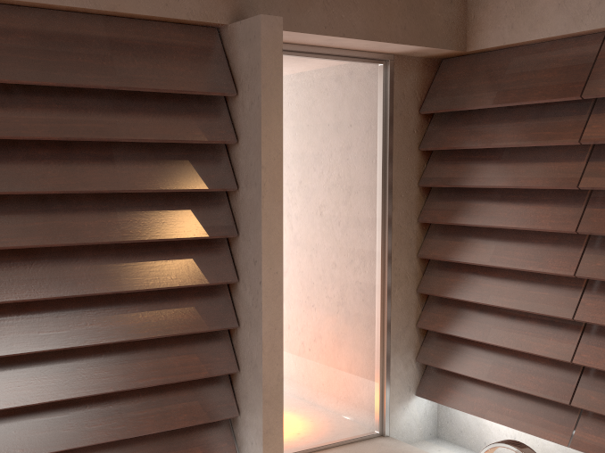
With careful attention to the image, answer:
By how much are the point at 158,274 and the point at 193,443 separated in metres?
0.73

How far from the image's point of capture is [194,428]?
3.25 meters

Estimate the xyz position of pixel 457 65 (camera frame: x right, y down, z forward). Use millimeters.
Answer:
(796, -828, 4136)

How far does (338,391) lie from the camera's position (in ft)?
13.2

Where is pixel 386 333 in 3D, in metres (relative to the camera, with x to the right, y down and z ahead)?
(0.44, 0.56, 4.15)

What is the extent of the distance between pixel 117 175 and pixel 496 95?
186 centimetres

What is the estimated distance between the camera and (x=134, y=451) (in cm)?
308

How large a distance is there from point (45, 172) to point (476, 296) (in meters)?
2.16

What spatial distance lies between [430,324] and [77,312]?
199cm

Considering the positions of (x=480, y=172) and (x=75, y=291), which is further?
(x=480, y=172)

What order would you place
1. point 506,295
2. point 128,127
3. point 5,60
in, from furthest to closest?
point 506,295 → point 128,127 → point 5,60

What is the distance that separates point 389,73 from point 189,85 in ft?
4.40

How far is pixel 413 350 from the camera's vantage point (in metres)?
4.27

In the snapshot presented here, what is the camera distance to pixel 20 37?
2781 millimetres

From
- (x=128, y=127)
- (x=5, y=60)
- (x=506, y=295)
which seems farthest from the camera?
(x=506, y=295)

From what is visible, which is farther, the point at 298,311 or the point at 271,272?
the point at 298,311

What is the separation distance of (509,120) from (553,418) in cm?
139

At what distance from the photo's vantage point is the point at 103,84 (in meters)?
2.87

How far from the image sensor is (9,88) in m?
2.77

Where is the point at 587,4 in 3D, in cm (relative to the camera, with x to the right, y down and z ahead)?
(121, -94, 343)

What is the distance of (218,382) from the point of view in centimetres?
330

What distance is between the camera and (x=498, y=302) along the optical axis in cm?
379
